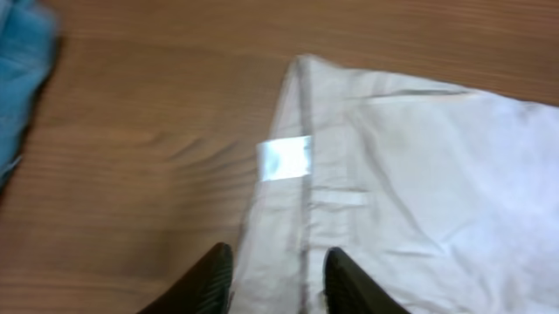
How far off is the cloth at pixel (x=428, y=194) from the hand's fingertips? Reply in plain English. 23.3cm from the fingertips.
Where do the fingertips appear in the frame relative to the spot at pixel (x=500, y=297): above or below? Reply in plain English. The fingertips appear above the spot at pixel (x=500, y=297) in the frame.
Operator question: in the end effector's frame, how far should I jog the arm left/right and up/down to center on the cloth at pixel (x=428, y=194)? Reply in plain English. It's 14.6cm right and 8.2cm down.
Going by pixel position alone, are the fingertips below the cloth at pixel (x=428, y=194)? Yes.
